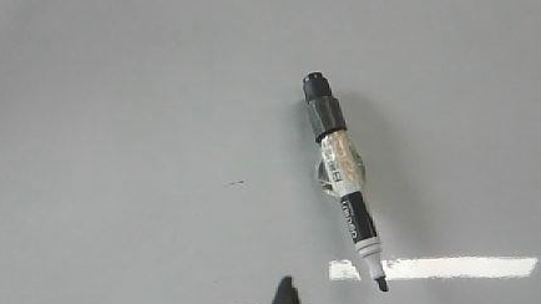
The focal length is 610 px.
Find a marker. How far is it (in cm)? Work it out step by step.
Pixel: (342, 163)
Opposite edges: (316, 73), (375, 281)
Size in the image = sqrt((375 - 316)^2 + (281 - 73)^2) = 216 px
Physical size: about 12.9 cm
Distance from the camera = focal length * physical size / size in the image = 610 * 12.9 / 216 = 36.4 cm
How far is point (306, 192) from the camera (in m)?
0.378
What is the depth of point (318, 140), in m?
0.365
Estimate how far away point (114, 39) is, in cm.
40.1
